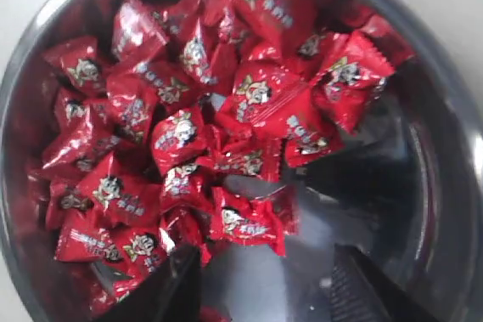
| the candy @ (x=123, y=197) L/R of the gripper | left |
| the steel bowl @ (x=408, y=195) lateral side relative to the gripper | right |
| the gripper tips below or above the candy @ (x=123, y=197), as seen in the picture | below |
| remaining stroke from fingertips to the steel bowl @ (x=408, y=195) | 7.2 centimetres |
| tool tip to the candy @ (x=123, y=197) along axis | 7.9 centimetres |
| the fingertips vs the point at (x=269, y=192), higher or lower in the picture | lower |
